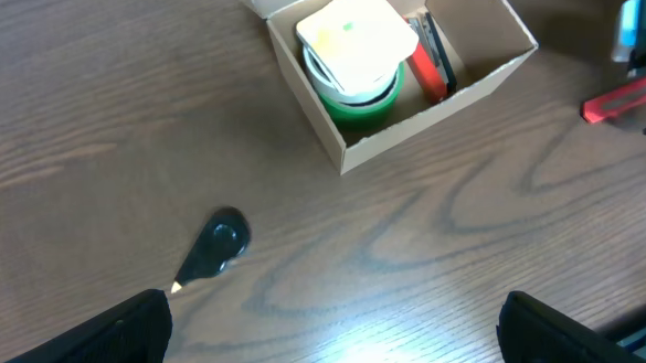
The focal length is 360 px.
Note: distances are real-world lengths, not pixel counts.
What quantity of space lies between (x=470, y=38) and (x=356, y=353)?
34.0 centimetres

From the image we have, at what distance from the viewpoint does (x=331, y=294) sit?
0.355m

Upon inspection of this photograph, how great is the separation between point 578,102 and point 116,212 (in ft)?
1.684

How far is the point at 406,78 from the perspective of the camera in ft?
1.301

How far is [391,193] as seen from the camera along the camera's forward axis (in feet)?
1.224

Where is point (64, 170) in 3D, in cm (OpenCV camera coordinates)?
(-27.8, -1.2, 39.0)

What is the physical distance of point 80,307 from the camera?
36.1cm

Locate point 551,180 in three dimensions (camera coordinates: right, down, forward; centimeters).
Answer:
(24.2, -0.1, 37.1)

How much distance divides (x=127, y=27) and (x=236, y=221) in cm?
26.8

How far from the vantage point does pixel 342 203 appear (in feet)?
1.223

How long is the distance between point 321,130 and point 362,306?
0.579 feet

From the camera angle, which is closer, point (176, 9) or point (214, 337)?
point (214, 337)

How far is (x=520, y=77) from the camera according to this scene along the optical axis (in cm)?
39.5

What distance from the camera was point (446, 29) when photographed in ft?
1.311

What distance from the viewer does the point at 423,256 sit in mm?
360

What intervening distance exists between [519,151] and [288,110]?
9.95 inches

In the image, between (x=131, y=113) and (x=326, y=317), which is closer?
(x=326, y=317)

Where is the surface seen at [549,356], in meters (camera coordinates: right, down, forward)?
(0.048, 0.037, 0.073)

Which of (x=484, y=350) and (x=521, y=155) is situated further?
(x=521, y=155)

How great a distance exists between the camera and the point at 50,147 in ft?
1.297

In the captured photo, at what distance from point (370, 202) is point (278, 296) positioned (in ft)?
0.434

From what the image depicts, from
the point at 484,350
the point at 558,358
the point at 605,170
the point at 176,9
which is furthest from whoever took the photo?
the point at 176,9

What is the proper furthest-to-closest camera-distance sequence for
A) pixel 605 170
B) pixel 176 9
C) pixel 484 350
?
pixel 176 9 → pixel 605 170 → pixel 484 350
